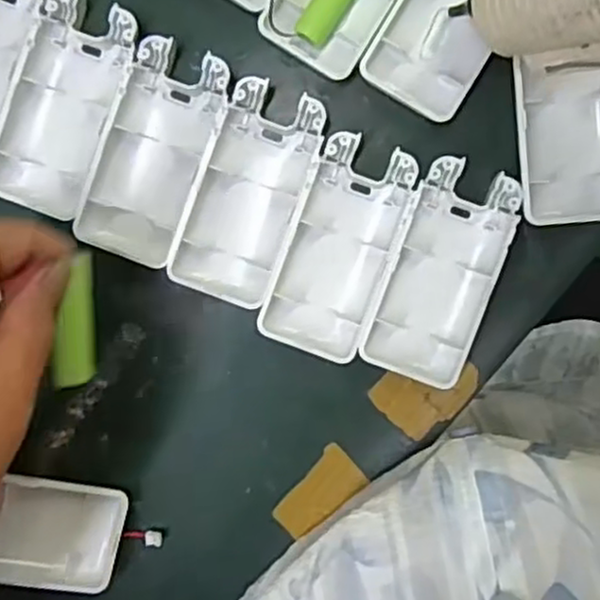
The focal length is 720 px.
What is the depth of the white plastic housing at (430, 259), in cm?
31.7
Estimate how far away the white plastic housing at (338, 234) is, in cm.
31.8
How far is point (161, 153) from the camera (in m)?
0.31
